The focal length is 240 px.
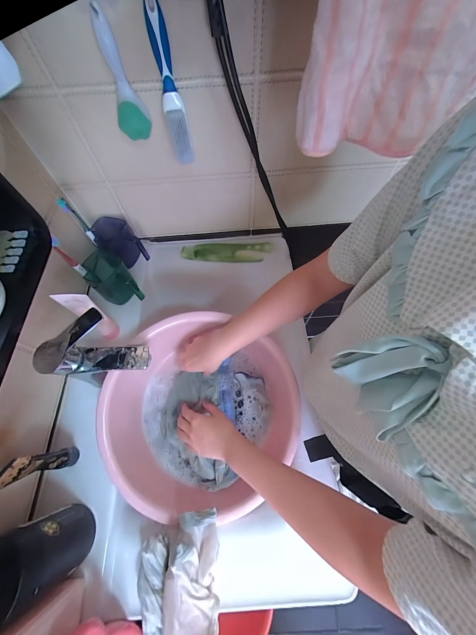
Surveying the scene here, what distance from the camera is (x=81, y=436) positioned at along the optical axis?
1.457 feet

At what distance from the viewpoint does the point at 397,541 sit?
0.219 metres

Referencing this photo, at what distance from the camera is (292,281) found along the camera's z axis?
38.3cm

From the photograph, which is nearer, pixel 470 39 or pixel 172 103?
pixel 470 39

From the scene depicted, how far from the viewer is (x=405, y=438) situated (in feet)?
0.624

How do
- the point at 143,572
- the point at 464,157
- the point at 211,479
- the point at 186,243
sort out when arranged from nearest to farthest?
1. the point at 464,157
2. the point at 143,572
3. the point at 211,479
4. the point at 186,243

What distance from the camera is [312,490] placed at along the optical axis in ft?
1.045

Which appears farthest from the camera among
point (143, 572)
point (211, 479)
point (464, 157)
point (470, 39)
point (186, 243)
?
point (186, 243)

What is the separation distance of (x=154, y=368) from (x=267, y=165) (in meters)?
0.492

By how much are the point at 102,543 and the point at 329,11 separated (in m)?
0.707

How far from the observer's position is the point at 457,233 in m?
0.168

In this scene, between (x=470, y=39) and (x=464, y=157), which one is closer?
(x=464, y=157)

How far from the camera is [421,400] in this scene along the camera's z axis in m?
0.185

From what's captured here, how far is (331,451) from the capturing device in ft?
1.181

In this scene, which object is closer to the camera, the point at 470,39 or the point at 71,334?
the point at 470,39

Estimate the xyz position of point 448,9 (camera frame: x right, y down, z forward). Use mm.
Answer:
(157, -231, 174)

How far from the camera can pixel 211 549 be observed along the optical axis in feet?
1.180

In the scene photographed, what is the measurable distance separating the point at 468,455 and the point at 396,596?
15.6cm

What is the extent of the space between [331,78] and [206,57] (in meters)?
0.307

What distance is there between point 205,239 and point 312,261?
0.364m

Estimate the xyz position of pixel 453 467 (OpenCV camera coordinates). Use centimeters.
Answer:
(14.0, 9.7, 15.8)

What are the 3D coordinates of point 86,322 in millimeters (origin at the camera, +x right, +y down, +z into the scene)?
(-228, 7, 355)

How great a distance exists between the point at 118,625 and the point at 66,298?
0.477 m
